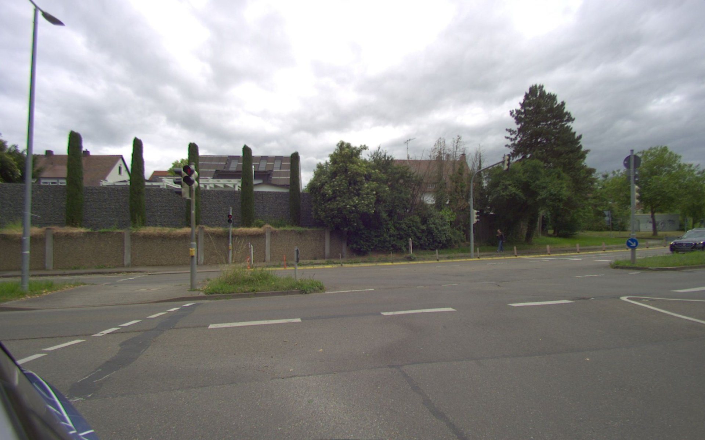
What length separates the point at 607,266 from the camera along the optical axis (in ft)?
50.7

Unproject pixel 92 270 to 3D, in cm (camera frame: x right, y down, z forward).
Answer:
(-1445, 284, 2077)

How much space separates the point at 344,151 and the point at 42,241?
59.9 feet

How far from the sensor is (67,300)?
9.15 m

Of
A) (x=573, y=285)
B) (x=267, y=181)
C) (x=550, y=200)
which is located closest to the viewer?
(x=573, y=285)

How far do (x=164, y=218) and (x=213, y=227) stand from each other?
3240 mm

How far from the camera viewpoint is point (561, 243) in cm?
3746

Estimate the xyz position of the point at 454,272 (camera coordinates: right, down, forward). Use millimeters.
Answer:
(4181, 2055, 14235)

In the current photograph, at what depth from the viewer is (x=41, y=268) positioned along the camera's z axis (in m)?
20.7

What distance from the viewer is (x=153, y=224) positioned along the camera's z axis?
25.0 metres

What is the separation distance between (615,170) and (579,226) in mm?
18179

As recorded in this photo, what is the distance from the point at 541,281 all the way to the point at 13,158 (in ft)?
112

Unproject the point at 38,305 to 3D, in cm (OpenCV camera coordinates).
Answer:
(-722, 197, 856)

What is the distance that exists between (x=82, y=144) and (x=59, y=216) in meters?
4.76

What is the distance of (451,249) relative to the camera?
97.2 feet

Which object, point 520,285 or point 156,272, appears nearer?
point 520,285

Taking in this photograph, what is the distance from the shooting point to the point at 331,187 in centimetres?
2421

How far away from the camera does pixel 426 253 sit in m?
28.1

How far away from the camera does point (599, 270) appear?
45.4 ft

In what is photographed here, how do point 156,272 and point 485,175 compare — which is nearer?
point 156,272

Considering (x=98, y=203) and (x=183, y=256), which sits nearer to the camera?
(x=183, y=256)

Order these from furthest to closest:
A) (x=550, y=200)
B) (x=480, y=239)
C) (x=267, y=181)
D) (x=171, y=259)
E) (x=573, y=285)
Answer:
(x=267, y=181) > (x=480, y=239) > (x=550, y=200) > (x=171, y=259) > (x=573, y=285)

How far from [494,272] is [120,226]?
23324 mm
